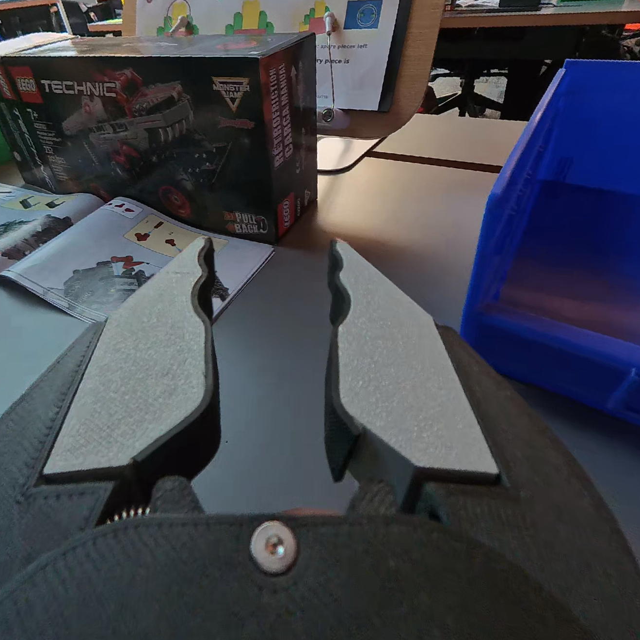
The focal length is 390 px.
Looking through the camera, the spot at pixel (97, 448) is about 6.4 cm away.
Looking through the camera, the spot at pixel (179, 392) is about 7.4 cm away.
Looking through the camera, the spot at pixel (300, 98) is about 28.7 cm away.
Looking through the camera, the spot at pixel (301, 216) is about 35.3 cm away.
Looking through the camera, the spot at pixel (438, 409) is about 7.8 cm away.
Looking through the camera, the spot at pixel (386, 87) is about 33.4 cm away.
